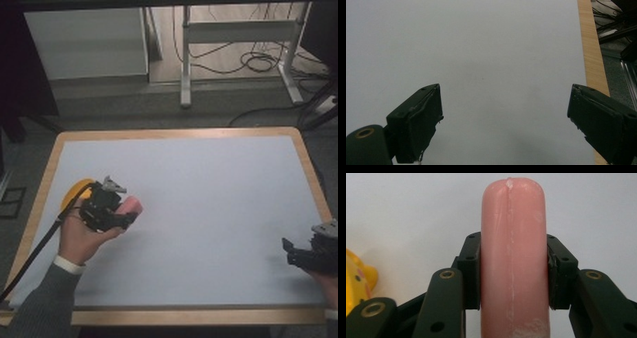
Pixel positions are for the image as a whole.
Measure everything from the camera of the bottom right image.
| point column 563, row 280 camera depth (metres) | 0.08 |
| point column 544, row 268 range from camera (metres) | 0.08 |
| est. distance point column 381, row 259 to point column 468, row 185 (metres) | 0.14 |
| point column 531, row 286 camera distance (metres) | 0.07 |
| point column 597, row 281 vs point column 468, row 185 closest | point column 597, row 281 |
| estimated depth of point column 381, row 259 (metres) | 0.21 |
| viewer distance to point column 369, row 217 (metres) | 0.22 |
